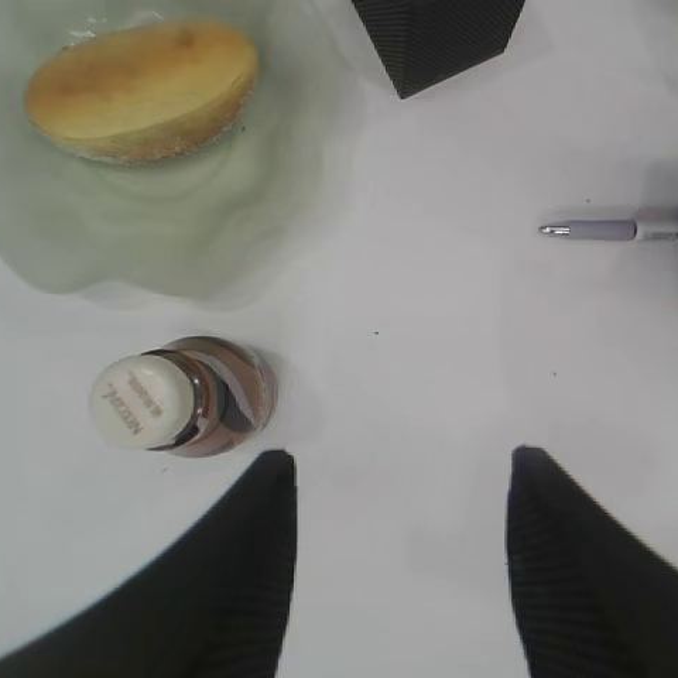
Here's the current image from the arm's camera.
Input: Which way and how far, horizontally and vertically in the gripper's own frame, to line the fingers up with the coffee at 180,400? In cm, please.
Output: Aligning the claw with the coffee at 180,400 in the gripper's frame takes 7.7cm left and 4.3cm down.
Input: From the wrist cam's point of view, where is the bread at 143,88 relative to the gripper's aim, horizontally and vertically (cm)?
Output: Move 12.6cm left and 5.3cm up to align with the bread at 143,88.
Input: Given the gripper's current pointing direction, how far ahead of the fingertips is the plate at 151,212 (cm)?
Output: Approximately 29.4cm.
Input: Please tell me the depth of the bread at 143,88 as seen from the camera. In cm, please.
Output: The camera is 34.6cm from the bread at 143,88.
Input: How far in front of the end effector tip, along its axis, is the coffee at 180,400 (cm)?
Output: About 11.7cm along the axis.
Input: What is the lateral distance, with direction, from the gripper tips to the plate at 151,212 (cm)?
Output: For the plate at 151,212: 14.1cm left.
